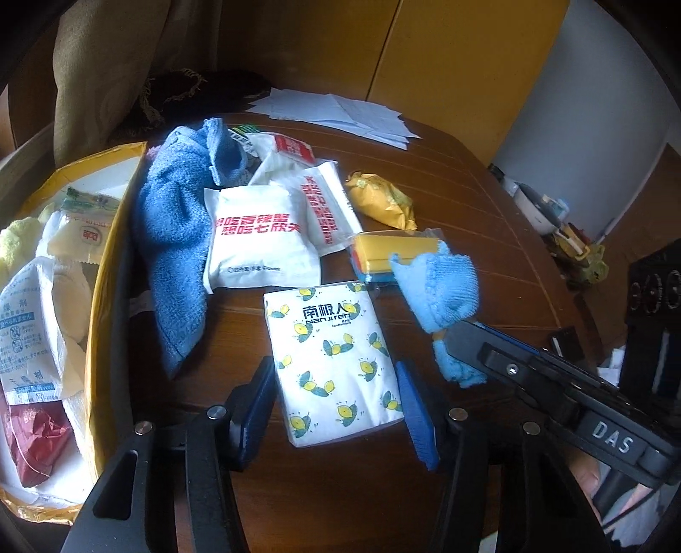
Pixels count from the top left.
Point (413, 236) or point (256, 360): which one is nearer the camera?

Point (256, 360).

Distance between point (140, 275) and point (256, 360) please
A rough figure will do. Write numbers in words.

Ten centimetres.

Tell me how far into the scene point (378, 443) sits, measured from the camera. A rough figure will do. Write numbers in words.

Thirteen centimetres.

Estimate the real-world distance between point (367, 180) and point (503, 246). A rough figure will do. Write numbers in words.

Twenty-one centimetres.

Quick one: point (275, 203) nearer the lens than point (367, 180)? Reply YES or NO.

YES.

Work out how far point (140, 275) is from the camera's viewpoint. A rough figure will do. Write numbers in words.

Fourteen centimetres.

